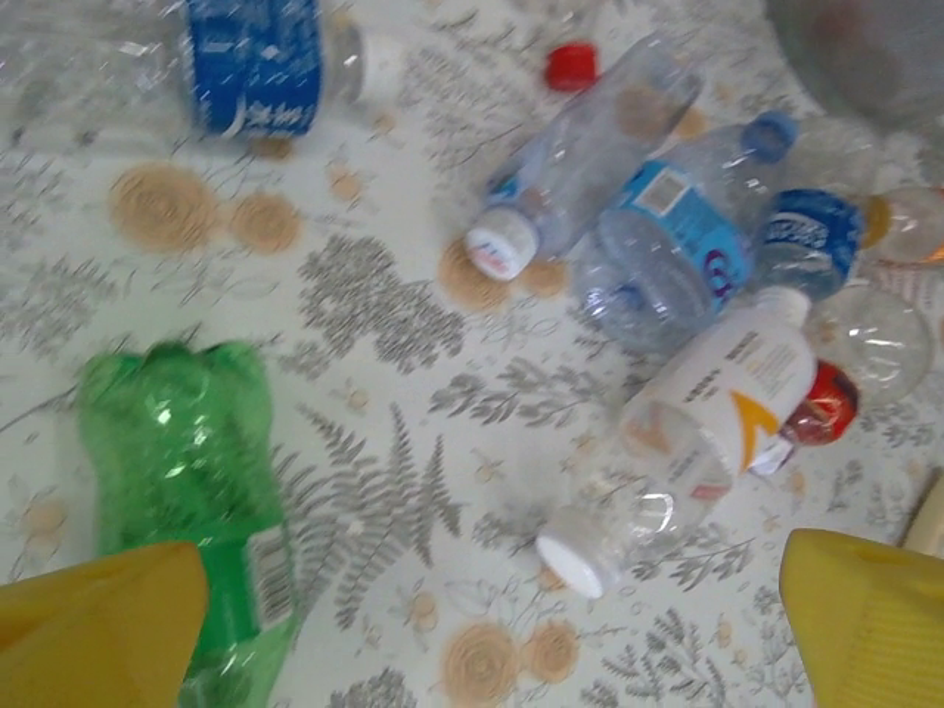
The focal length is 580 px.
When the white-capped bottle near (693, 431) is spotted after the green translucent plastic bottle near (174, 419) during a straight side-to-side glance across the photo, toward which side, left or right, is the glance moving?
Options: right | left
right
Which horizontal direction in the image must a gripper holding the white-capped bottle near (693, 431) go to deliver it to the green translucent plastic bottle near (174, 419), left or right?
Options: left | right
left
